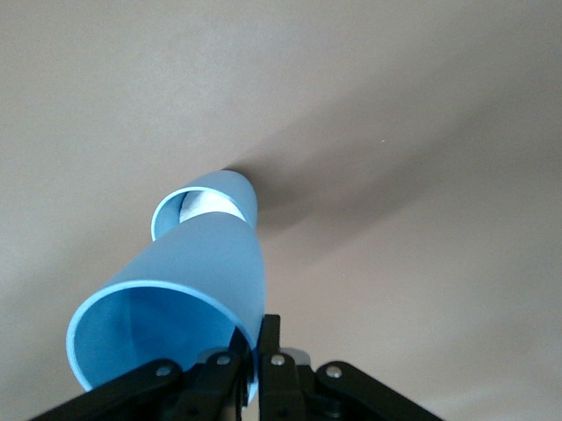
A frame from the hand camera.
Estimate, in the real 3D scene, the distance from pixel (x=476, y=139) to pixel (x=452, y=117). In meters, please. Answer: ~0.033m
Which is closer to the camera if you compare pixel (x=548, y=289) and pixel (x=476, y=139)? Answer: pixel (x=476, y=139)
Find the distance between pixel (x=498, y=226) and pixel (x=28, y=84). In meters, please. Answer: ~0.499m
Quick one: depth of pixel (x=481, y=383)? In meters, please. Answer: ~0.430m
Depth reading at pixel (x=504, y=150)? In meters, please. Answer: ~0.325m
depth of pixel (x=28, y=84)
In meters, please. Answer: ~0.335m
